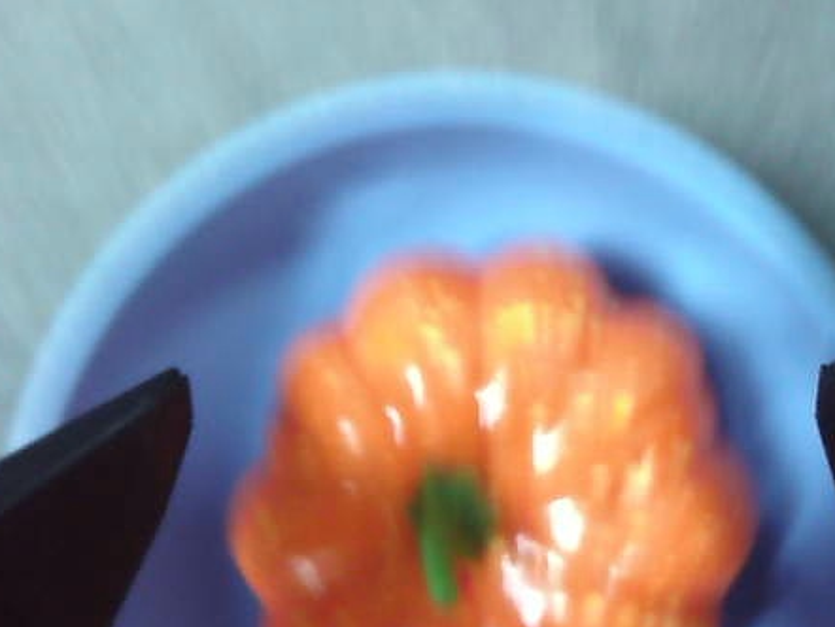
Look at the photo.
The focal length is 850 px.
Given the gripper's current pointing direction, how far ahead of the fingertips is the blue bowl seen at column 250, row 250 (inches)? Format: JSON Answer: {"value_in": 1.3}
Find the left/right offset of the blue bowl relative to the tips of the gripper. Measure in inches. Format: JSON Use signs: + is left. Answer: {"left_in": 1.8}
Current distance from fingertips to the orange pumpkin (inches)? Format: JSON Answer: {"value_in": 0.4}
